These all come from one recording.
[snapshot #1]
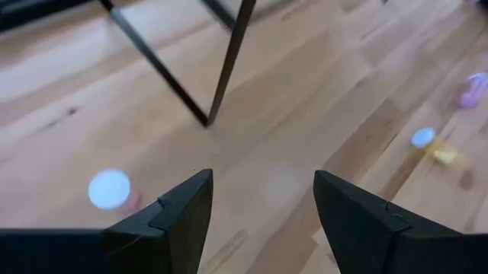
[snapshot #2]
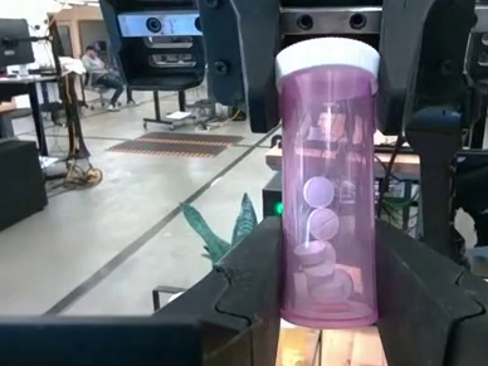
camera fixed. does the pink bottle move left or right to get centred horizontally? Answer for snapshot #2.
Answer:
left
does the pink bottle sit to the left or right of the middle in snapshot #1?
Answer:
right
